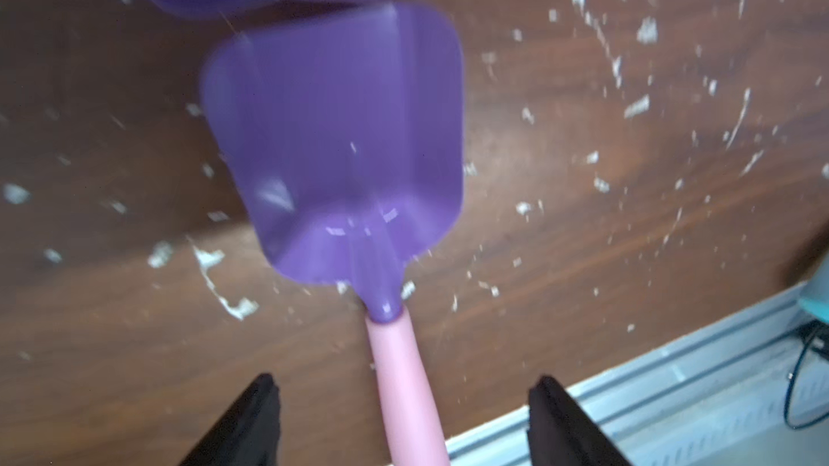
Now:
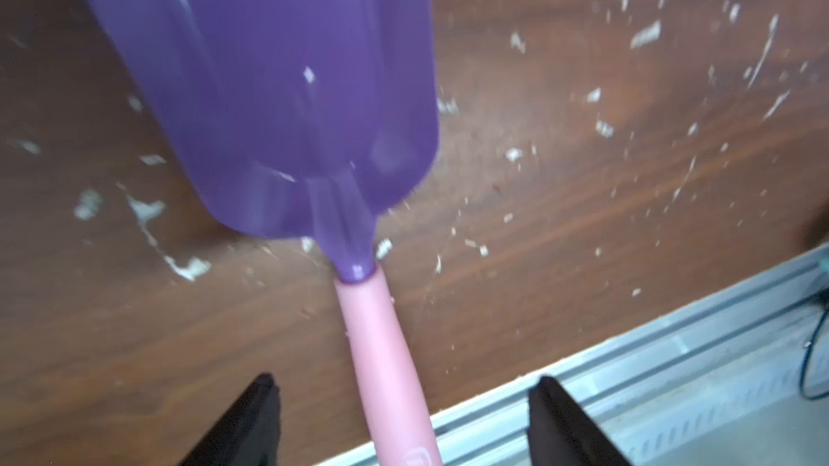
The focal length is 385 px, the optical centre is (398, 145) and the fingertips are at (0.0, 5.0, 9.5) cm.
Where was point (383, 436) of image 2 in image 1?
[403, 459]
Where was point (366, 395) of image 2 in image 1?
[389, 422]
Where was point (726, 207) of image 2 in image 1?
[711, 251]
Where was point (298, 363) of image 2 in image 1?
[327, 393]
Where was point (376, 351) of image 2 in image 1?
[400, 381]
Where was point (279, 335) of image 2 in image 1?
[312, 368]
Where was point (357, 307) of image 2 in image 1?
[385, 343]
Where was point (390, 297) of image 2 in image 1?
[413, 333]
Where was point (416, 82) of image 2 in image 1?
[444, 152]
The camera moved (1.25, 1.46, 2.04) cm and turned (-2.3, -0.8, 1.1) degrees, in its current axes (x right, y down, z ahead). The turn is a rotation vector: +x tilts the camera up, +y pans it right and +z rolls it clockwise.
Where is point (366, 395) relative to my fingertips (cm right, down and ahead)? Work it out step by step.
Same point in image 1: (389, 422)
Lens distortion: small
With the camera's turn undone = (389, 422) rotated by (2.3, 0.8, -1.1) degrees = (400, 399)
Parallax in x = 400 − 366 = 34 px
Pixels from centre = 400 − 398 = 2 px
Depth = (focal length × move right − pixels from centre × move ahead) / parallax = (385 × 1.25 − 2 × 2.04) / 34 = (481.25 − 4.08) / 34 = 477.17 / 34 = 14.0 cm
Right of the camera ≈ -1.2 cm
Down from the camera ≈ 8.5 cm
Offset = (right, down, depth) − fingertips = (-1.2, 8.5, 14.0) − (0.0, 5.0, 9.5) = (-1.2, 3.5, 4.5) cm
If I closed now, would that point be between the fingertips? no
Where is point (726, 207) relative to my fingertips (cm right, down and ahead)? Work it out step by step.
Same point in image 1: (711, 251)
Lens distortion: small, but non-square pixels can throw off triangulation
Depth by eye ≈ 20.0 cm
Right of the camera ≈ 17.1 cm
Down from the camera ≈ 3.0 cm
Offset = (right, down, depth) − fingertips = (17.1, 3.0, 20.0) − (0.0, 5.0, 9.5) = (17.1, -2.0, 10.5) cm
If I closed now, would that point be between the fingertips? no
